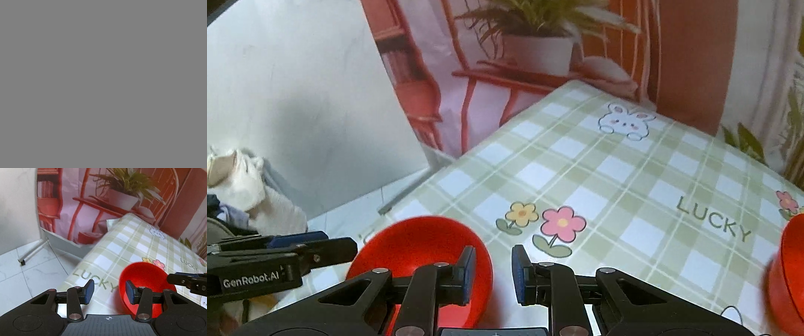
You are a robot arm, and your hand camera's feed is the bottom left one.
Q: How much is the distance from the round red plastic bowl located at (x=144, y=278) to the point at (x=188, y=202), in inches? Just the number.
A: 16.3
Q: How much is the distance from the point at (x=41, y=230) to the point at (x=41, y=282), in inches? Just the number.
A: 16.9
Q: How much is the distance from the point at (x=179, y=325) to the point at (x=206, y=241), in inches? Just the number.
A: 24.0
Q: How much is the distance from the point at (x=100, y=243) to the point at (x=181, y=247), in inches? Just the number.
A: 14.1
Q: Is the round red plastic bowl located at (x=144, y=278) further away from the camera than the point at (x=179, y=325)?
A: yes
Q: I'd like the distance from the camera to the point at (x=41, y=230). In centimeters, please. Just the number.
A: 86.0
